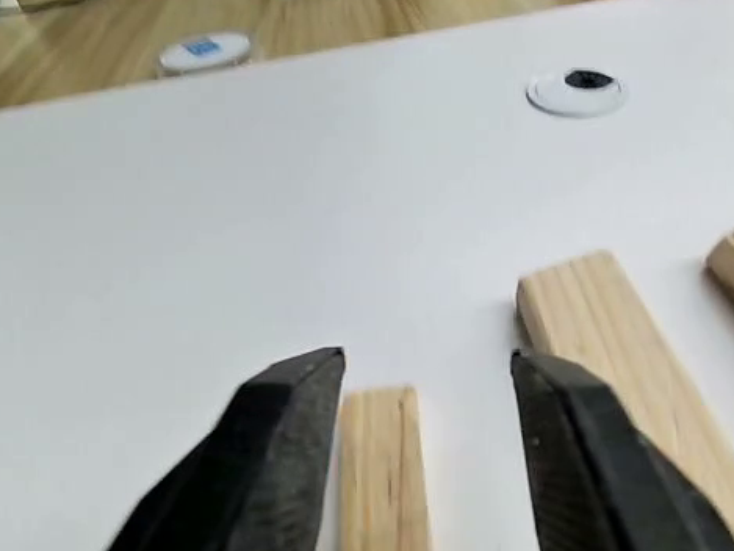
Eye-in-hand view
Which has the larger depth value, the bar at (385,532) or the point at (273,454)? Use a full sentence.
In this photo, of the bar at (385,532) and the point at (273,454), the more distant one is the bar at (385,532).
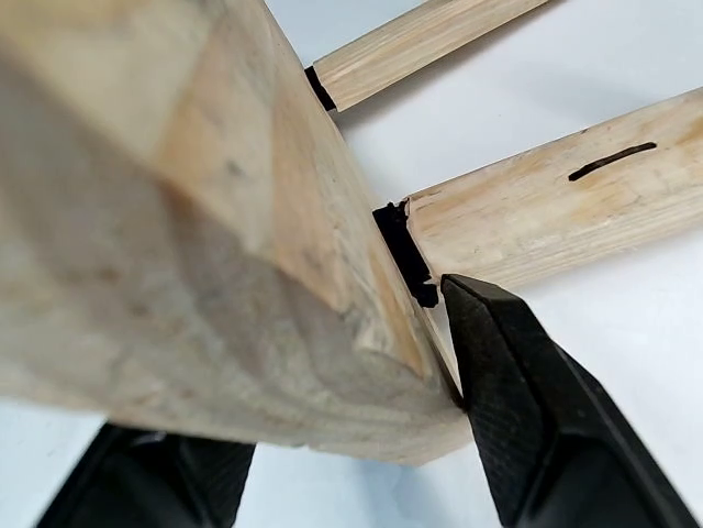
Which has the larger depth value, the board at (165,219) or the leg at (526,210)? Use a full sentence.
In this photo, of the board at (165,219) and the leg at (526,210), the more distant one is the leg.
